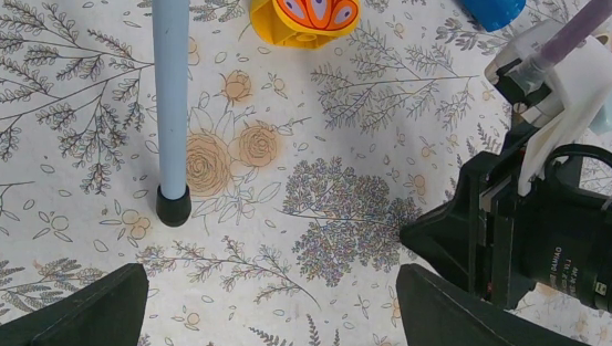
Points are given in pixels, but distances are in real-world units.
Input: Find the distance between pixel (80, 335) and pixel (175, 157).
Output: Roughly 14.0 centimeters.
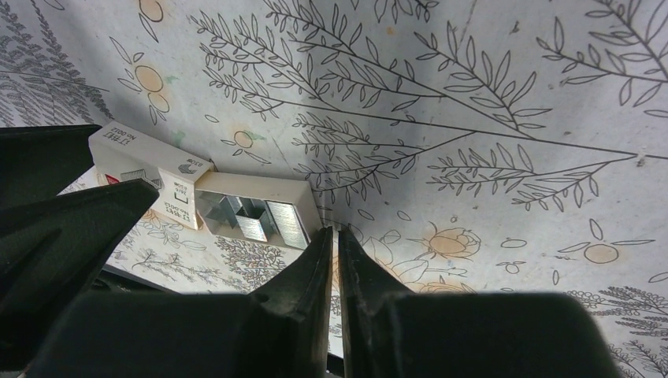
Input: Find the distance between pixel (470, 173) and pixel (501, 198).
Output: Roughly 1.3 centimeters.
